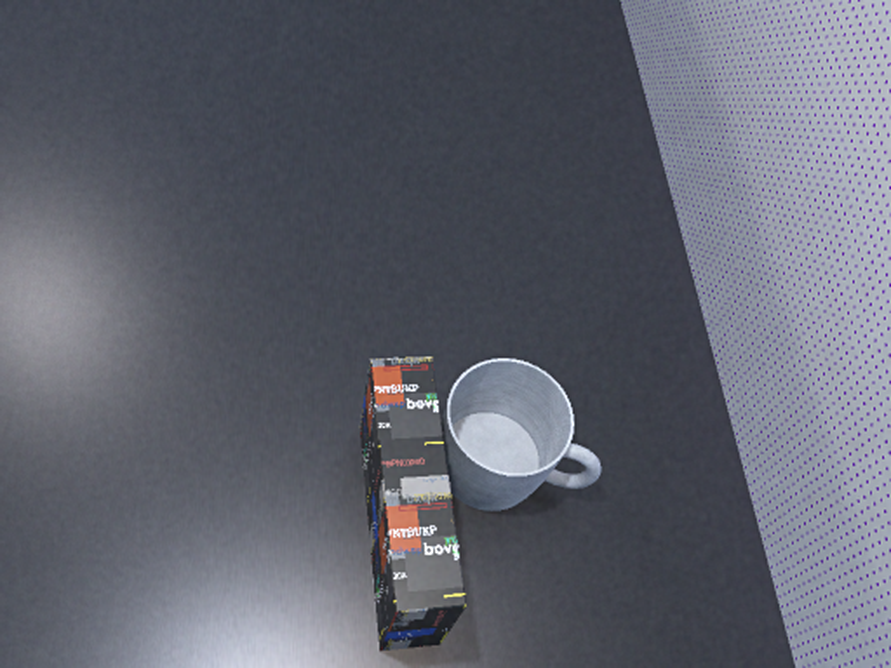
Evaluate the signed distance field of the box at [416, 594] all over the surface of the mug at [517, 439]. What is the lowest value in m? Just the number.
0.01
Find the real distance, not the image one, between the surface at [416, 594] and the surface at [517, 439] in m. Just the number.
0.19
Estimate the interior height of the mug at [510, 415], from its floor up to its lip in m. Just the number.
0.07
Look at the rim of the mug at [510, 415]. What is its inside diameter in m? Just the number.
0.08
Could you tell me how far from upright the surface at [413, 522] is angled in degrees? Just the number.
90
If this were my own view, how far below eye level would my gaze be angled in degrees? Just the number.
58
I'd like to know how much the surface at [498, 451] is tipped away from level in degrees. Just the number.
0
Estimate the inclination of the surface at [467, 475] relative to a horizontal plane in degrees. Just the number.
88
